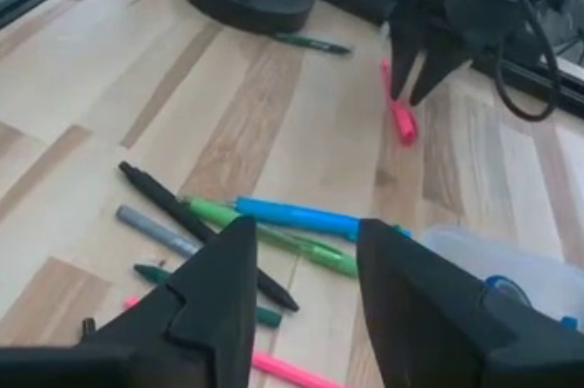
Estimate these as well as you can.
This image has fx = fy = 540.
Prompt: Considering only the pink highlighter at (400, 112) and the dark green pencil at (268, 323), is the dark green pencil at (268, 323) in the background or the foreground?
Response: the foreground

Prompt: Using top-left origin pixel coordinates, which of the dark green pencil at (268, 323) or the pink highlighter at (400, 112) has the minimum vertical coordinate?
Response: the pink highlighter

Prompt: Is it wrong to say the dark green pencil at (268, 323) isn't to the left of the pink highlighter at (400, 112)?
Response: yes

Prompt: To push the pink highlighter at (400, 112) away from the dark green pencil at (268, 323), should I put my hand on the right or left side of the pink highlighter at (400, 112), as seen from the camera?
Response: left

